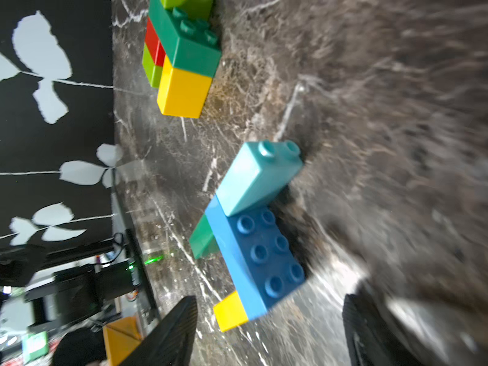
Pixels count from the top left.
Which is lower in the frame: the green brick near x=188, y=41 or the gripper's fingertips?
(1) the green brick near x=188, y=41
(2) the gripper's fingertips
(2)
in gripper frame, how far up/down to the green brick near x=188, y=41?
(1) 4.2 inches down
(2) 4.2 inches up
(2)
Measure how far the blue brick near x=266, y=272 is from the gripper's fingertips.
0.6 inches
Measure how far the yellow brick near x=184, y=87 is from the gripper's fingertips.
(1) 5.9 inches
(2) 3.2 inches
(1)
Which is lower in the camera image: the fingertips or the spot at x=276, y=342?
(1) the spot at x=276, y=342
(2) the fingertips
(1)
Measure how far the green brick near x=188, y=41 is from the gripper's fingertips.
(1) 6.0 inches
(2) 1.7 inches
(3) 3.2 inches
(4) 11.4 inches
(1)
